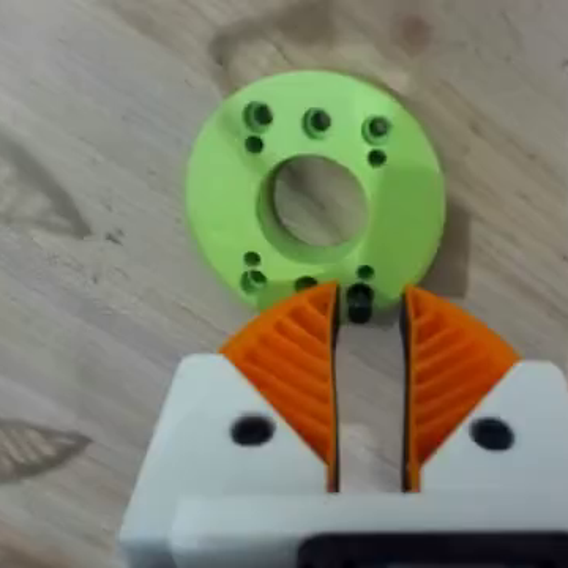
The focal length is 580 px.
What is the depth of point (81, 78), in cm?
20.2
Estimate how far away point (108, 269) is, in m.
0.228
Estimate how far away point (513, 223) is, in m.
0.214
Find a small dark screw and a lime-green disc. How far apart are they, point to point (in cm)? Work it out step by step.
Small dark screw: pixel (360, 303), depth: about 20.3 cm
Lime-green disc: pixel (316, 180), depth: about 21.0 cm
Gap across the image: about 4.7 cm
Depth gap = 21.0 - 20.3 = 0.7 cm
Distance = sqrt(gap across the image^2 + depth gap^2) = sqrt(4.7^2 + 0.7^2) = 4.8 cm
